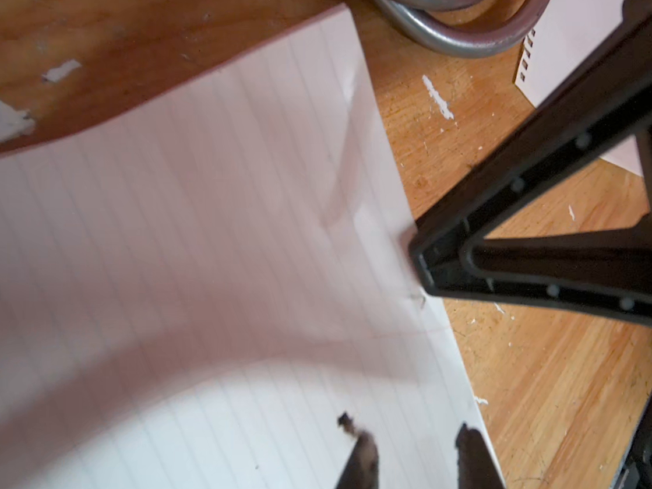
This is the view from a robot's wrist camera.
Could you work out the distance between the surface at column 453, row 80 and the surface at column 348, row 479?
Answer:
199 millimetres.
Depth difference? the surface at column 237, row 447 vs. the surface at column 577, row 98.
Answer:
71 millimetres.
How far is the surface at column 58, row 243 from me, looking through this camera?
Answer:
131 millimetres.
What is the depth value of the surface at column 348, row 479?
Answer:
78 millimetres.
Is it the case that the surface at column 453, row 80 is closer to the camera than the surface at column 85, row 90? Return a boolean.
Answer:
False
